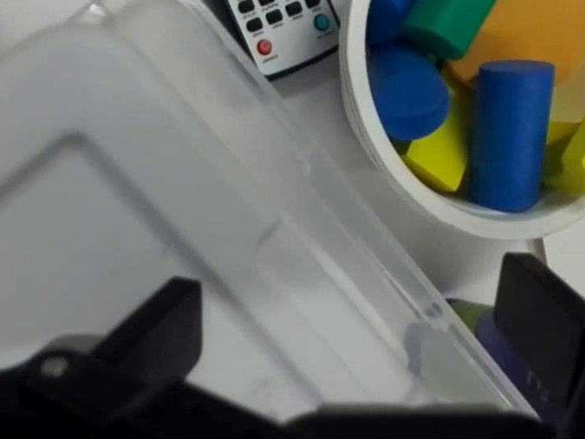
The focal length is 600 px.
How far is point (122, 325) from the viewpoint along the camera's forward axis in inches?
4.57

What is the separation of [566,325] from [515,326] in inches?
0.85

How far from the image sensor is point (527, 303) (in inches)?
5.94

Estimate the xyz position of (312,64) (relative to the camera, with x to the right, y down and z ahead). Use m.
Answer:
(0.009, -0.076, 0.293)

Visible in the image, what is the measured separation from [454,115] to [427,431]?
210 millimetres

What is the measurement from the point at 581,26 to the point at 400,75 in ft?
0.33

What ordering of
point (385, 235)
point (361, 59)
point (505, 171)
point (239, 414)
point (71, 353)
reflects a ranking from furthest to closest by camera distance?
point (385, 235)
point (505, 171)
point (361, 59)
point (71, 353)
point (239, 414)

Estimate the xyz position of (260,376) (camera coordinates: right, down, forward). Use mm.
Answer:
(-10, 46, 177)

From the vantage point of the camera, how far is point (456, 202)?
10.73 inches

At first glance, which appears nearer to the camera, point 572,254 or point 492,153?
point 492,153

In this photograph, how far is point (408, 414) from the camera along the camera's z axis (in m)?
0.10

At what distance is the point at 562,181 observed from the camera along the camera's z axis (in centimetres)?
27.9

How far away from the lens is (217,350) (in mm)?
170

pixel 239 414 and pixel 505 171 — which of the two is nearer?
pixel 239 414

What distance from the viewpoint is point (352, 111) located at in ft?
0.80

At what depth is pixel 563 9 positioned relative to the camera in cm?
28.4

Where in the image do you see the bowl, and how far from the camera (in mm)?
[479, 223], 262 mm

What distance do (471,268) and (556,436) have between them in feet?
0.83
